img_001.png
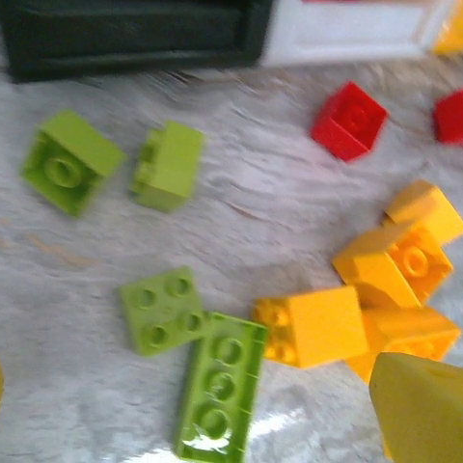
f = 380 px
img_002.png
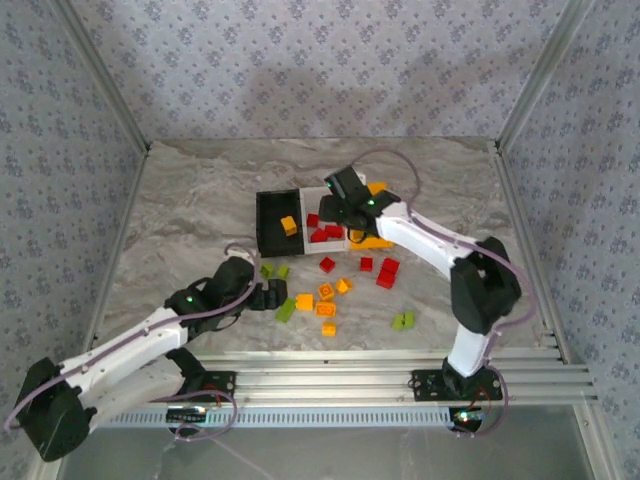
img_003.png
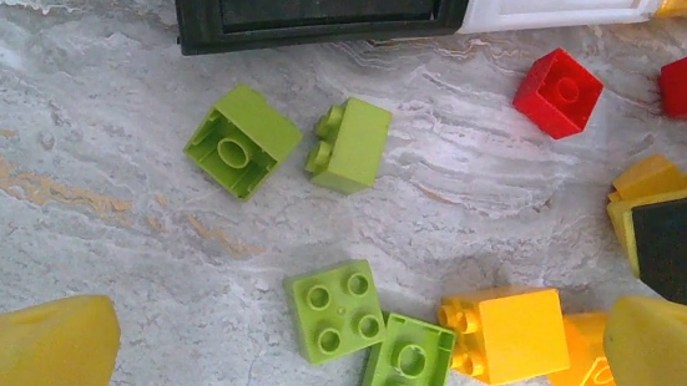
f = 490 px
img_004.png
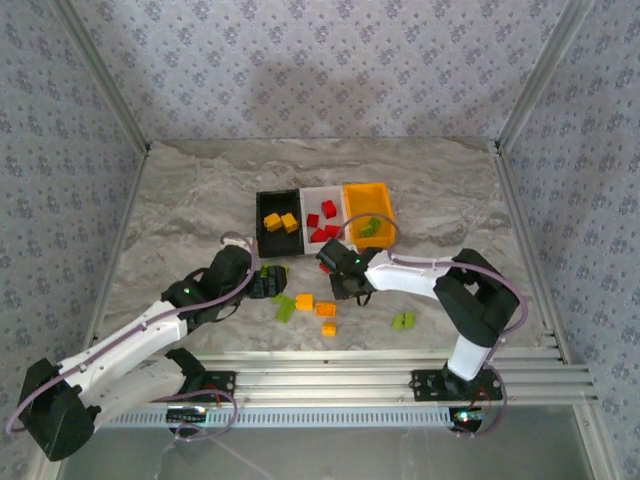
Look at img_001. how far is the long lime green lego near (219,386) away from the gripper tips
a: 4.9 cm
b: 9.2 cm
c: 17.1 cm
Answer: b
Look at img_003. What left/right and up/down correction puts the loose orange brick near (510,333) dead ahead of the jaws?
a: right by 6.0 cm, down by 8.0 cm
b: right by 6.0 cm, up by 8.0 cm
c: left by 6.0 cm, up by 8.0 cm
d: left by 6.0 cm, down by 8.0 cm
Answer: a
